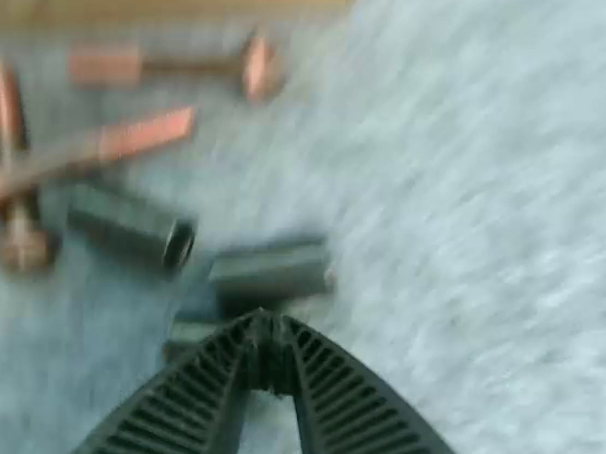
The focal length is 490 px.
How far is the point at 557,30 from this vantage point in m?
0.158

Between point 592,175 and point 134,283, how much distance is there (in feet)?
0.474

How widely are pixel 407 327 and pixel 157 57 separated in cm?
12.3

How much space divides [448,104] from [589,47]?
47mm

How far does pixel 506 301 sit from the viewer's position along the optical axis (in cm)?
14.3

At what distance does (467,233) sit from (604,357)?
50mm

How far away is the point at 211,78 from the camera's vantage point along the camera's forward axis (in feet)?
0.549

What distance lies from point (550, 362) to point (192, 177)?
4.79 inches

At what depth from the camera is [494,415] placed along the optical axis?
0.137 m

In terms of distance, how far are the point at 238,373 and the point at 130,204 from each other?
73 millimetres

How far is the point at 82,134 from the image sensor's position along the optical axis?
0.171 meters

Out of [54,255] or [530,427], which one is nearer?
[530,427]

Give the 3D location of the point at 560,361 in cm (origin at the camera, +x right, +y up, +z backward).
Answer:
(7.2, -3.8, -13.8)

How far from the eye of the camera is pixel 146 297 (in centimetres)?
15.6

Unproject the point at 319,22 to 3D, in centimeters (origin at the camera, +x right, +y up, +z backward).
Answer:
(0.6, 6.9, -16.7)

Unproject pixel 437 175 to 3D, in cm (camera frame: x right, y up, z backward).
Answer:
(4.2, 1.6, -15.3)

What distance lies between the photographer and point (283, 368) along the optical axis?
116 millimetres

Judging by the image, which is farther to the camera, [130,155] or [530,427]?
[130,155]

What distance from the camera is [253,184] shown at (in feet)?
0.524

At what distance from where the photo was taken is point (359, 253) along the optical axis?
5.94 inches

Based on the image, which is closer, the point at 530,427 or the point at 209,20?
the point at 530,427
